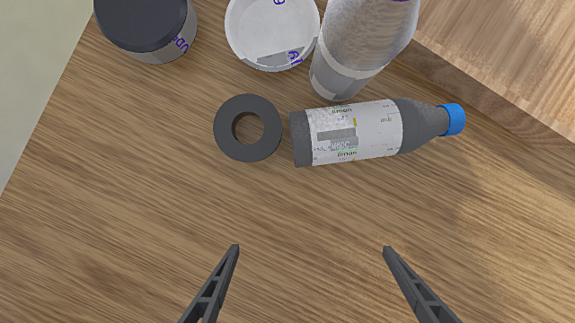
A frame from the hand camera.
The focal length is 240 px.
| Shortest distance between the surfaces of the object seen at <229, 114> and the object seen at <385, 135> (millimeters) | 7 |
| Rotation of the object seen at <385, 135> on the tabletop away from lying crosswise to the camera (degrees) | 8 |
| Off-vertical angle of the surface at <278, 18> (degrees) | 90 |
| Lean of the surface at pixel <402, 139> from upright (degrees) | 59 |
